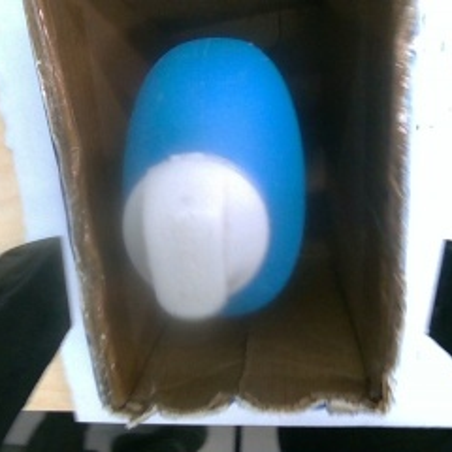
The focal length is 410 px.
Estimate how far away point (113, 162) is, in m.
0.150
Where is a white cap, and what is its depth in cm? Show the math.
Location: (196, 230)
Opposite edges: (145, 280), (246, 179)
Size in pixels = sqrt((246 - 145)^2 + (280 - 179)^2) = 143 px
Actual size ≈ 3.3 cm
Distance = focal length * actual size / size in pixels = 410 * 3.3 / 143 = 9.5 cm
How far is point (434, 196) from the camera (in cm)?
26.2
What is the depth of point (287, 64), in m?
0.255
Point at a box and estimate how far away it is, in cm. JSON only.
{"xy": [300, 356], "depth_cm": 15.1}
